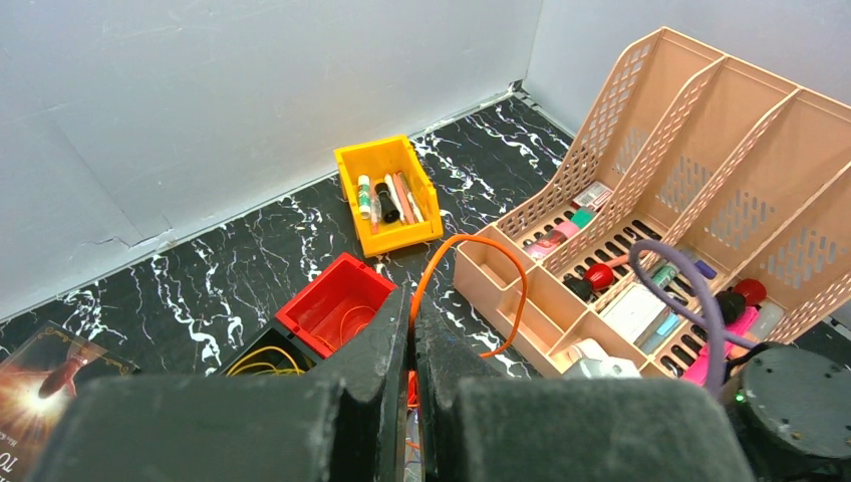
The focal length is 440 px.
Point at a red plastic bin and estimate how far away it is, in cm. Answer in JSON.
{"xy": [346, 288], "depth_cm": 58.3}
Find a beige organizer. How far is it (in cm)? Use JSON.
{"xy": [717, 145], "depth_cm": 54.1}
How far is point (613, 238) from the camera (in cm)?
66.7
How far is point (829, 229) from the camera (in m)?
0.487
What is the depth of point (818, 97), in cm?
43.7
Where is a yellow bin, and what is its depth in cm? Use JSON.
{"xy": [385, 156], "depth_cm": 71.1}
